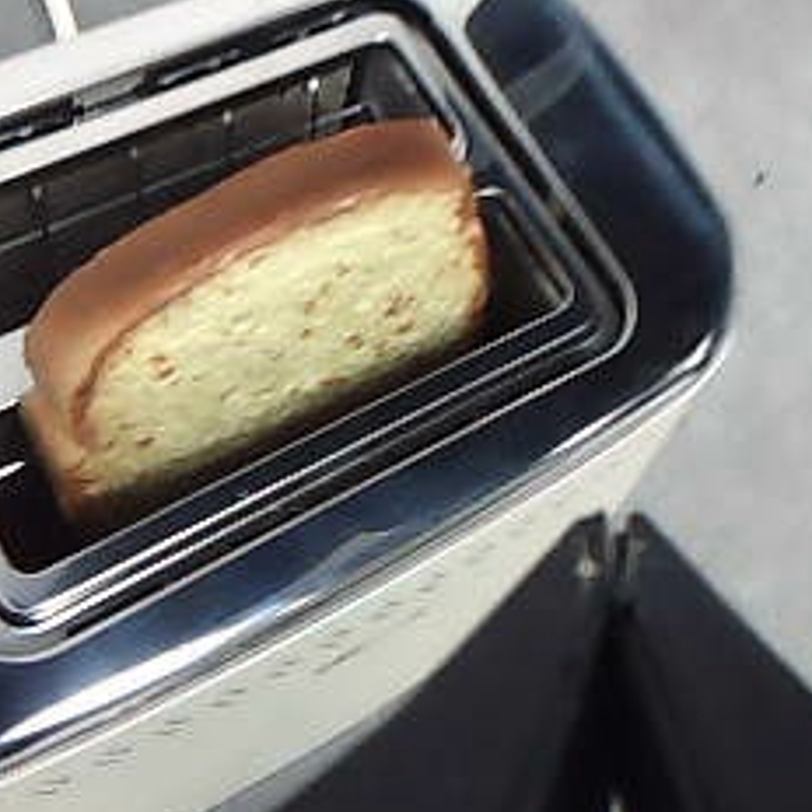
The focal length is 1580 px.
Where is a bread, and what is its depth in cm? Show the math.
Pixel: (323, 271)
Endpoints: (25, 426), (470, 195)
Size in pixels = sqrt((470 - 25)**2 + (426 - 195)**2) = 501 px
Actual size ~ 10.9 cm
Depth = focal length * actual size / size in pixels = 1580 * 10.9 / 501 = 34.4 cm
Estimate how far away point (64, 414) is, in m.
0.337
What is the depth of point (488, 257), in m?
0.399
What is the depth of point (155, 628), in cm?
32.8
